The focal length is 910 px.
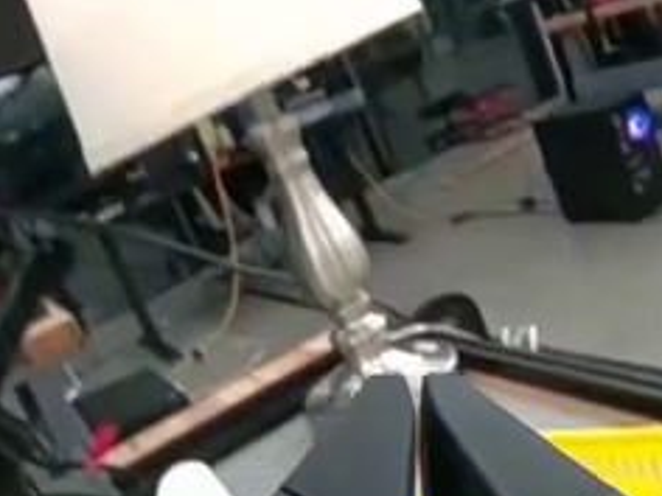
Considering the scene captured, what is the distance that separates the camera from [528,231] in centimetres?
322.8

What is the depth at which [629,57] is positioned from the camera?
126.68 inches

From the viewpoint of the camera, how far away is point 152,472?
0.665 metres

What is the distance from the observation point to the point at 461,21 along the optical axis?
14.209ft

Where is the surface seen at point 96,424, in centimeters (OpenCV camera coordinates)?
(-18.8, 14.3, 73.7)

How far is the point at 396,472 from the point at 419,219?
12.378 ft

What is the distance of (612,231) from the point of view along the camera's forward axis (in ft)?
9.623

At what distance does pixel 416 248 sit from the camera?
3.512 m

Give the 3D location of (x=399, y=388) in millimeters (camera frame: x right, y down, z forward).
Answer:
(8, 15, 100)

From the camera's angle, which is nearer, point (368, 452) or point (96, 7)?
point (368, 452)

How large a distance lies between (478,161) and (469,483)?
13.875ft

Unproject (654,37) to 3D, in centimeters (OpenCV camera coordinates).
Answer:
(112.7, -72.9, 317.5)

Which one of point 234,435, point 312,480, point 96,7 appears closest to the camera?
point 312,480

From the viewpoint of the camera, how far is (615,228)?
295.1 cm

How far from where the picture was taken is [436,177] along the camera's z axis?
421.9 cm

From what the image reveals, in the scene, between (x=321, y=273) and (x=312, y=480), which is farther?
(x=321, y=273)

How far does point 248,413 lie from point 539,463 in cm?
62.6

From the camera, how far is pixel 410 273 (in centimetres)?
327.7

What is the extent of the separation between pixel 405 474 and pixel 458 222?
11.810 ft

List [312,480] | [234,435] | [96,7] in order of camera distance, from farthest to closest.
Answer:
[234,435] > [96,7] > [312,480]

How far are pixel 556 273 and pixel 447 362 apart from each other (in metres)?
2.226
